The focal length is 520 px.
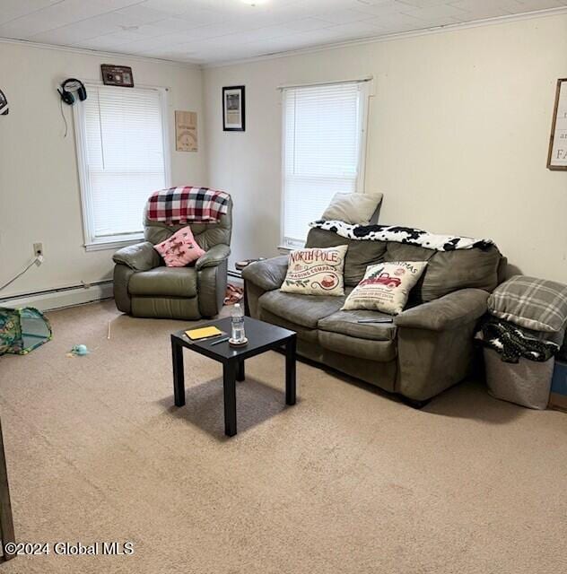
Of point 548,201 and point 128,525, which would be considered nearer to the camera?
point 128,525

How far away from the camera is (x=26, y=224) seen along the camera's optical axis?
443cm

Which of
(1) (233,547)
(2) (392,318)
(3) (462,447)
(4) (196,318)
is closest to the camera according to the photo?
(1) (233,547)

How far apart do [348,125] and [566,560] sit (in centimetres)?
332

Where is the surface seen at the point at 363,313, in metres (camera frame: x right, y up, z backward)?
(0.50, -0.17, -3.27)

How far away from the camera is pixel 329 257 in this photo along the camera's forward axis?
384cm

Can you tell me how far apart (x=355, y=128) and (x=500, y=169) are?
123 centimetres

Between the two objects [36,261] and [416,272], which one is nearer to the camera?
[416,272]

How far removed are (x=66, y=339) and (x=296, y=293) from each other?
1.79m

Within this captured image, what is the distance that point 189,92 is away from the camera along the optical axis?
17.6ft

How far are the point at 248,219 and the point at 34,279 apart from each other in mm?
2067

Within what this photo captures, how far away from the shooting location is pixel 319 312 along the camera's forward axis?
3.38 m

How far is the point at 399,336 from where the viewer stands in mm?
2908

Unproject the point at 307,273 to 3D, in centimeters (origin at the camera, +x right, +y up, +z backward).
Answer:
(17, 10, -379)

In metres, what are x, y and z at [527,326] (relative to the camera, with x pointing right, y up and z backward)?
(1.36, -0.22, -2.91)

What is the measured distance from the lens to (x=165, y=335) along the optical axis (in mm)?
4059

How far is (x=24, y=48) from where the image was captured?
4.17 metres

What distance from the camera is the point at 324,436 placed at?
2.69 metres

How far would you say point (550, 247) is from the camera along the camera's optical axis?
10.9 ft

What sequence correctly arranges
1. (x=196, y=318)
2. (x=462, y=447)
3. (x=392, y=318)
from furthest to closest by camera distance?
(x=196, y=318) → (x=392, y=318) → (x=462, y=447)

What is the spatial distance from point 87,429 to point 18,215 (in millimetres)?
2437

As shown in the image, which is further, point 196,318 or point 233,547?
point 196,318

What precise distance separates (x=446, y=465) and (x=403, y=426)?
37 centimetres
